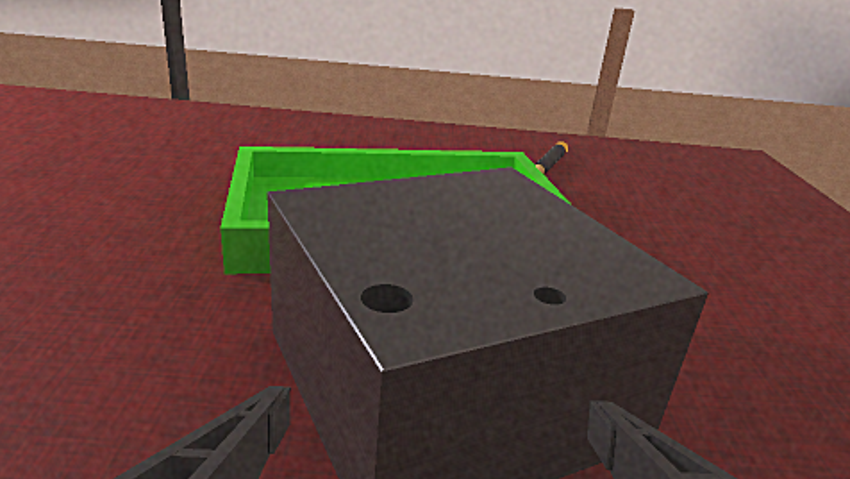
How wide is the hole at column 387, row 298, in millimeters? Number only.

16

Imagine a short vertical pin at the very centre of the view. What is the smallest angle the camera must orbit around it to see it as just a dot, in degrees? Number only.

63

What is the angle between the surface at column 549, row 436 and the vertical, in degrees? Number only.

0

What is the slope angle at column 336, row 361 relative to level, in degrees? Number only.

90

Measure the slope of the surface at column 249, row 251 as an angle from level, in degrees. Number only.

90

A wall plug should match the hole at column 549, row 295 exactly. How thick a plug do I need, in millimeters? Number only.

10

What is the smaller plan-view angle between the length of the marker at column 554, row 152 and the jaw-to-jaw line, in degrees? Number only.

65

